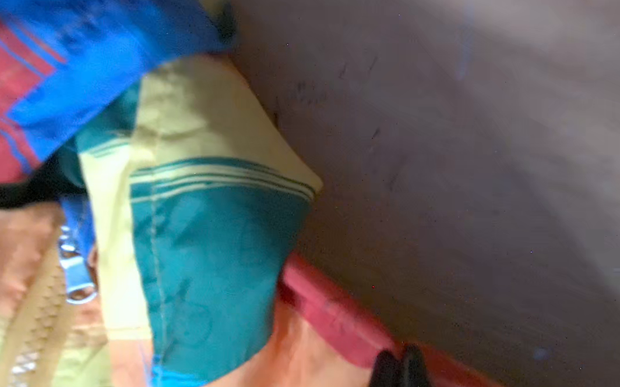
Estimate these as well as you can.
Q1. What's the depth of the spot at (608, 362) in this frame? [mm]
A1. Its depth is about 232 millimetres.

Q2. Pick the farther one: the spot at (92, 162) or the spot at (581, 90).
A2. The spot at (581, 90), by depth.

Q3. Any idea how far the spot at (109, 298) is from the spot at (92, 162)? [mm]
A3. approx 53 millimetres

